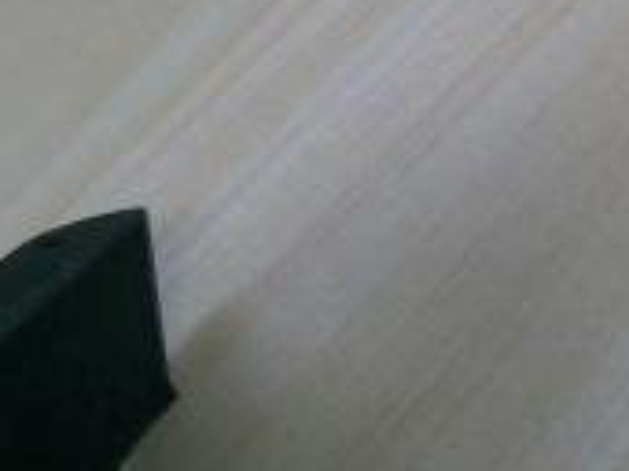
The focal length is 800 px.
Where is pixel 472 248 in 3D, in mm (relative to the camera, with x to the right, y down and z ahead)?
(21, 2, 103)

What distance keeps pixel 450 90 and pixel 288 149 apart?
0.03m

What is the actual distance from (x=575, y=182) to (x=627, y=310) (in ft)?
0.06

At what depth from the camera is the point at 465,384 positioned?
0.317 ft

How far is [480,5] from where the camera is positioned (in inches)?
4.66

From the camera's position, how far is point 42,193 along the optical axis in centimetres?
11.8

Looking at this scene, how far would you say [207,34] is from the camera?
12.5cm

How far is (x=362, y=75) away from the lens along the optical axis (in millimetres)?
117

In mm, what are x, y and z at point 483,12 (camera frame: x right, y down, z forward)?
(26, -34, 118)

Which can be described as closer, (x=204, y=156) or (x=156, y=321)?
(x=156, y=321)

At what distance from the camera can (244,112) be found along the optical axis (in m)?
0.12

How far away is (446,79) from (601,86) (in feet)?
0.07

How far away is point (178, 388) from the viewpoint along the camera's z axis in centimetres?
10.3

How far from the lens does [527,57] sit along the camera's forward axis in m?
0.11

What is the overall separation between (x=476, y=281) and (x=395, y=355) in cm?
1.4

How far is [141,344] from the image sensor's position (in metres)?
0.09

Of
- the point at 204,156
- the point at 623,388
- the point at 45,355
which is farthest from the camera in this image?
the point at 204,156

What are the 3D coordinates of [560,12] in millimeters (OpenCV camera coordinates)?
(37, -34, 115)

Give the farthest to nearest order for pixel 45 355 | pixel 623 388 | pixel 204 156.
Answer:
1. pixel 204 156
2. pixel 623 388
3. pixel 45 355

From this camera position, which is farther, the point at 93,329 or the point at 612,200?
the point at 612,200

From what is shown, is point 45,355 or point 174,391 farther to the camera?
point 174,391

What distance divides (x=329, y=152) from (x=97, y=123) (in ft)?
0.11

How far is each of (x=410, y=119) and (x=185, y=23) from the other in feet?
0.13
